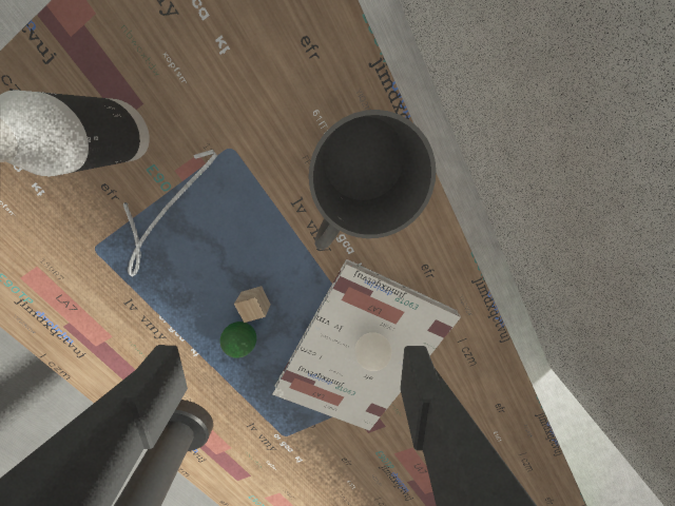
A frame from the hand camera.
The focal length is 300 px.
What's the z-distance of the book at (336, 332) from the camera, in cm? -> 37.2 cm
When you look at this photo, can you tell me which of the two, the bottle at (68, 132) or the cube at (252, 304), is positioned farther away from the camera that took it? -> the cube
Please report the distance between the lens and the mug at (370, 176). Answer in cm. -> 30.8 cm
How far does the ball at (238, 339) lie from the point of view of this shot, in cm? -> 35.3 cm
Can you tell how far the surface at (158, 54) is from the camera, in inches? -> 10.8 in
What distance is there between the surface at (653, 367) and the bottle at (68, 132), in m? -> 0.882 m
